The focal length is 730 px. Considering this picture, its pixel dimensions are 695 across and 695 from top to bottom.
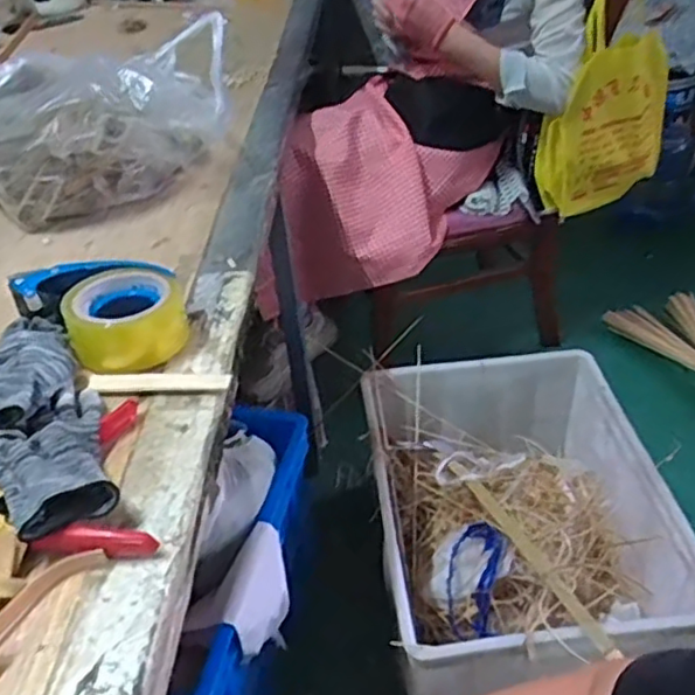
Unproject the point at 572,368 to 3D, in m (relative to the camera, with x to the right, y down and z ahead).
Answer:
(0.409, 0.038, 1.297)

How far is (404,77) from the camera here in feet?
4.339

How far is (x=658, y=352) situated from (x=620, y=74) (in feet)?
2.259

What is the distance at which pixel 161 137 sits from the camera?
94.1 centimetres

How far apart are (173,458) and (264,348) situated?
785 millimetres

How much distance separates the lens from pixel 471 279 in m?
1.414

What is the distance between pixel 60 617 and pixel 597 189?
3.996 feet

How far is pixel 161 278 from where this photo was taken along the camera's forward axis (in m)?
0.710

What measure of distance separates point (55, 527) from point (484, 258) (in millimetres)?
1241

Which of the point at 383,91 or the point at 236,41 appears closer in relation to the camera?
the point at 383,91

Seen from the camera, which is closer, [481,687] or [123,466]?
[123,466]

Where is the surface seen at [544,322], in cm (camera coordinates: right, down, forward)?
(43.1, -5.4, 156.0)

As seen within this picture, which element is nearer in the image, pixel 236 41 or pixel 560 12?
pixel 560 12

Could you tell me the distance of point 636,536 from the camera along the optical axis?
105.9 cm

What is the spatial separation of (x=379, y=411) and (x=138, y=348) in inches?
23.84

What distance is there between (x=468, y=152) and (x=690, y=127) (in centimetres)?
101.8

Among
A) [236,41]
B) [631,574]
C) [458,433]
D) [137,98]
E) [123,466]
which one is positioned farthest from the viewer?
[236,41]

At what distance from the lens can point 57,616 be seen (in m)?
0.496

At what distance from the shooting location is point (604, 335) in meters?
1.617

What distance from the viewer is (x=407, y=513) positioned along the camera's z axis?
1186 mm

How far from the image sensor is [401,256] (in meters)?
1.283

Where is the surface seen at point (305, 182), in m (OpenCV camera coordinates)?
(-0.070, -0.275, 1.212)

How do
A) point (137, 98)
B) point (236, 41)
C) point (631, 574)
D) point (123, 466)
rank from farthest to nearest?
1. point (236, 41)
2. point (631, 574)
3. point (137, 98)
4. point (123, 466)
